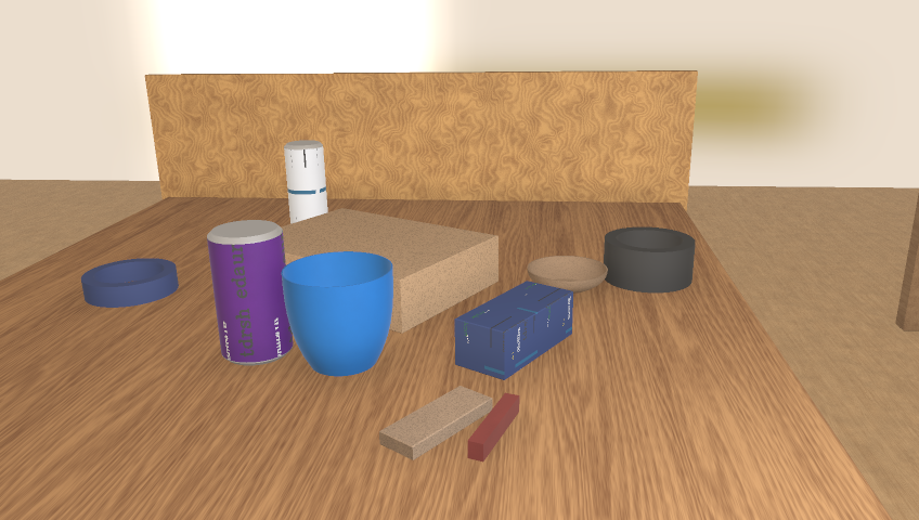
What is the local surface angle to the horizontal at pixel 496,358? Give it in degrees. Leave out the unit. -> 90
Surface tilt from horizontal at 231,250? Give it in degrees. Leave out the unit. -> 90
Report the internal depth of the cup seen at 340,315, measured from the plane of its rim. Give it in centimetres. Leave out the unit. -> 8.5
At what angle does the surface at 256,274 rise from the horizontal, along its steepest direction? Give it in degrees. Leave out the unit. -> 90
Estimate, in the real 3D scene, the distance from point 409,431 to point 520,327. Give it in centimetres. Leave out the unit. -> 15.4
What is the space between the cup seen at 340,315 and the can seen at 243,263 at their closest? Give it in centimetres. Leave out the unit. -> 0.6
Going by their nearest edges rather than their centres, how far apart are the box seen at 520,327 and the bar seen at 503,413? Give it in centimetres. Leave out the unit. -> 4.8
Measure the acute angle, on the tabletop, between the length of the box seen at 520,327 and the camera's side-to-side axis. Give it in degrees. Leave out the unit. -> 53
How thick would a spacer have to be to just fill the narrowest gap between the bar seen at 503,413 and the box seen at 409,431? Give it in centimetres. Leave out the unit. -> 0.8
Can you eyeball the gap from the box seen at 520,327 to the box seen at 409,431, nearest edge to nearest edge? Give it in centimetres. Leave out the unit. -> 4.6
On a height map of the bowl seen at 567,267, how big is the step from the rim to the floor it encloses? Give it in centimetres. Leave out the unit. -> 2.2
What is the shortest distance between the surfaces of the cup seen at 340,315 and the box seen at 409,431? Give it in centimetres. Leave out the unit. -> 8.8
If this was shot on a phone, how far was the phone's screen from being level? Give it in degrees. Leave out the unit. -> 72
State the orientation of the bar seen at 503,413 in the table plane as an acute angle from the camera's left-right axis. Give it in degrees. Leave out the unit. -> 66
